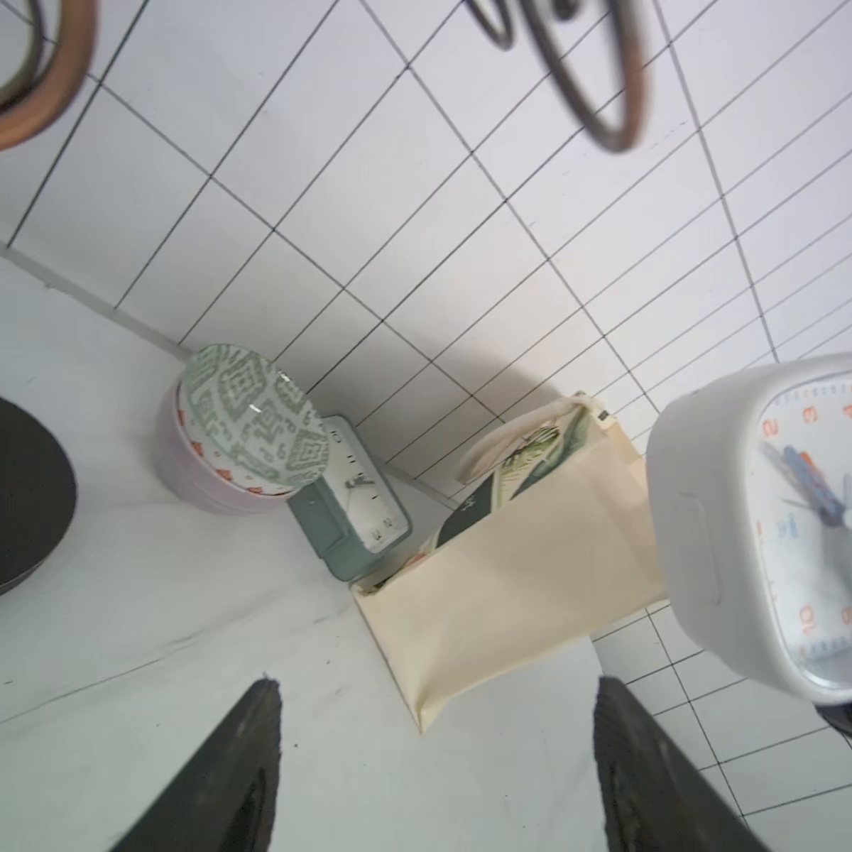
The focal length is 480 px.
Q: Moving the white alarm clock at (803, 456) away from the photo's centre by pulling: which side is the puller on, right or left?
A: right
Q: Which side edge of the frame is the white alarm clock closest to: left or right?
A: right
